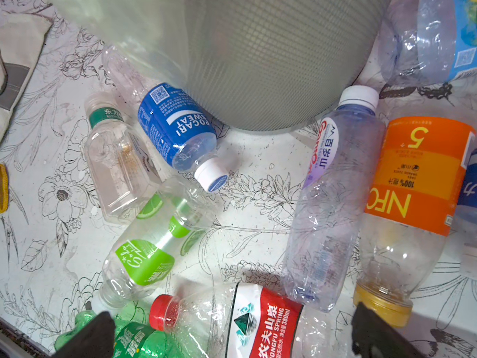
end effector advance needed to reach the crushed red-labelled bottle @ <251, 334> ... 0.082 m
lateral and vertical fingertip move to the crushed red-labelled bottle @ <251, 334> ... right 0.015 m, down 0.124 m
